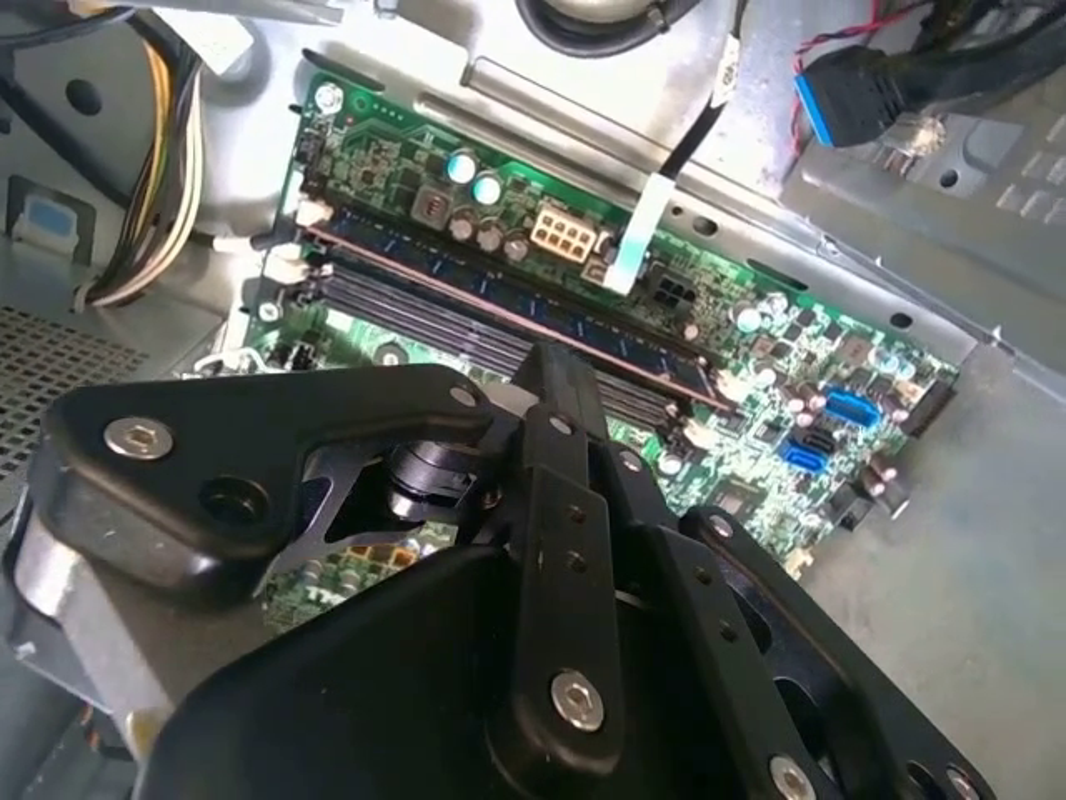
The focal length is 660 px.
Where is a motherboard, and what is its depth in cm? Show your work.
Location: (772, 409)
Edges: (282, 209), (894, 458)
Span in pixels = √((894 − 282)² + (458 − 209)²) = 661 px
True span ≈ 24.1 cm
Depth = focal length × true span / span in pixels = 660 × 24.1 / 661 = 24.1 cm
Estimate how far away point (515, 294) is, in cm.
20.4
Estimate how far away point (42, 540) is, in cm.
6.8
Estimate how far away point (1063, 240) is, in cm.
11.3
